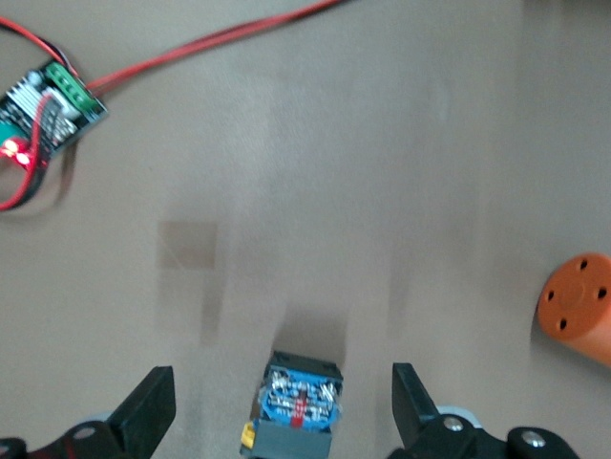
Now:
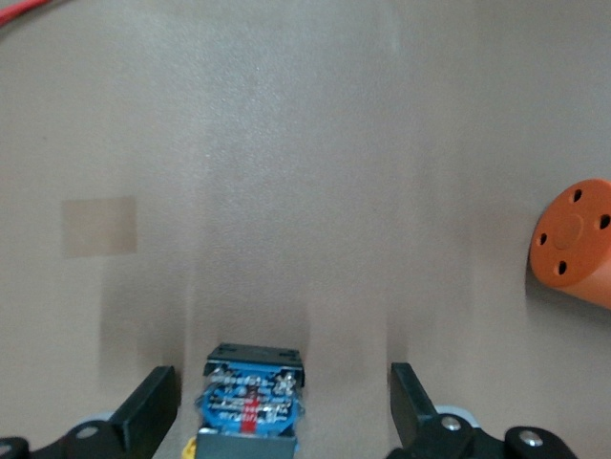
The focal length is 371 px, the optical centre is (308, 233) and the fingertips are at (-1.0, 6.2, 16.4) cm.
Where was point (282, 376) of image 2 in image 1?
[327, 385]
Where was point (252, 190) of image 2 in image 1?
[311, 228]
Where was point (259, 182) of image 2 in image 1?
[317, 221]
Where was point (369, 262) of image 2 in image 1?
[402, 297]
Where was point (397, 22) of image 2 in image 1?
[447, 95]
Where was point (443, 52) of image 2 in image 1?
[484, 124]
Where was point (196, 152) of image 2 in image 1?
[267, 191]
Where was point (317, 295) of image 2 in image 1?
[355, 319]
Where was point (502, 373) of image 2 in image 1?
[503, 401]
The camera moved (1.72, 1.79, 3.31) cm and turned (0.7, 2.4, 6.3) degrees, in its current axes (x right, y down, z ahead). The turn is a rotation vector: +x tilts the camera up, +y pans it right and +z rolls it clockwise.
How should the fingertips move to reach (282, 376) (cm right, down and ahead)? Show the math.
Match in image 1: (327, 385)
Lens distortion: small
With the camera's turn undone = (327, 385) rotated by (-0.7, -2.4, -6.3) degrees = (328, 388)
Disparity in x = 328 - 282 = 46 px
Pixels from centre = 328 - 308 = 20 px
Depth = (focal length * move right - pixels from centre * move ahead) / disparity = (371 * 1.72 - 20 * 3.31) / 46 = (638.12 - 66.2) / 46 = 571.92 / 46 = 12.4 cm
Right of the camera = (x - centre x) * depth / focal length = (282 - 308) * 12.4 / 371 = -0.9 cm
Down from the camera = (y - centre y) * depth / focal length = (376 - 233) * 12.4 / 371 = 4.8 cm
From the fingertips = (right, down, depth) - fingertips = (-0.9, 4.8, 12.4) - (-1.0, 6.2, 16.4) = (0.1, -1.4, -4.0) cm
Is that point where the fingertips would close? maybe
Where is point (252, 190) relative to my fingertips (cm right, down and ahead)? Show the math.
Match in image 1: (311, 228)
Lens distortion: small
With the camera's turn undone = (311, 228) rotated by (-0.7, -2.4, -6.3) degrees = (295, 233)
Disparity in x = 295 - 252 = 43 px
Pixels from centre = 295 - 308 = -13 px
Depth = (focal length * move right - pixels from centre * move ahead) / disparity = (371 * 1.72 - (-13) * 3.31) / 43 = (638.12 - (-43.03)) / 43 = 681.15 / 43 = 15.8 cm
Right of the camera = (x - centre x) * depth / focal length = (252 - 308) * 15.8 / 371 = -2.4 cm
Down from the camera = (y - centre y) * depth / focal length = (190 - 233) * 15.8 / 371 = -1.8 cm
From the fingertips = (right, down, depth) - fingertips = (-2.4, -1.8, 15.8) - (-1.0, 6.2, 16.4) = (-1.4, -8.0, -0.6) cm
Is that point where the fingertips would close? no
